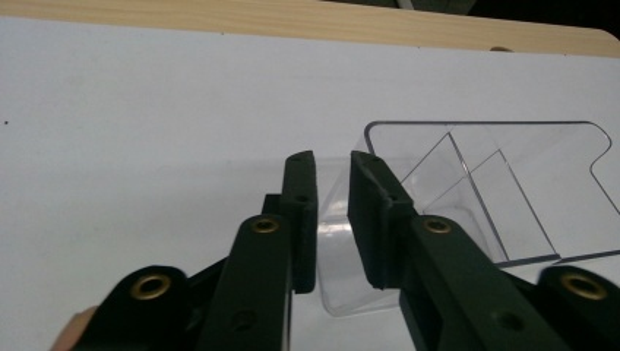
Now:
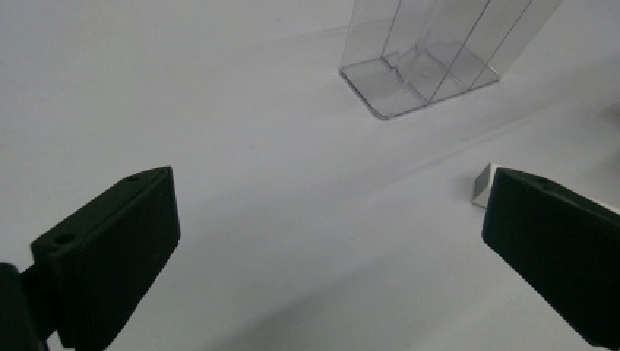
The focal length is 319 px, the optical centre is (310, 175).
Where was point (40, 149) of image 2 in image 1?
[132, 243]
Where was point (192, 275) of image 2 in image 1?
out of view
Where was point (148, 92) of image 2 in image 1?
[239, 196]
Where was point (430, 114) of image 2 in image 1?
hidden
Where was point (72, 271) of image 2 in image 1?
on the gripper
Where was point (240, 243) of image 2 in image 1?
out of view
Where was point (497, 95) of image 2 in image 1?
hidden
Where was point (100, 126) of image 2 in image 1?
[188, 228]
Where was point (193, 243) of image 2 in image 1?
out of view
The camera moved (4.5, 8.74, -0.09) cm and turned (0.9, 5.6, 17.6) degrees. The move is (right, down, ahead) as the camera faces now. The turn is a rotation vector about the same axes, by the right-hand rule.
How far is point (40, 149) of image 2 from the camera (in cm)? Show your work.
Match in image 1: (132, 243)
Lens distortion: small
Without the rotation = (132, 243) rotated by (-0.9, -5.6, -17.6) degrees = (121, 311)
Parallax in y = 311 - 149 = 162 px
Pixels from centre = 311 - 175 = 136 px
Depth = (focal length * move down - pixels from centre * move ahead) / parallax = (319 * 8.74 - 136 * (-0.09)) / 162 = (2788.06 - (-12.24)) / 162 = 2800.3 / 162 = 17.3 cm
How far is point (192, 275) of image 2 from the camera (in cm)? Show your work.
Match in image 1: out of view, so can't triangulate
Estimated depth ≈ 14.5 cm
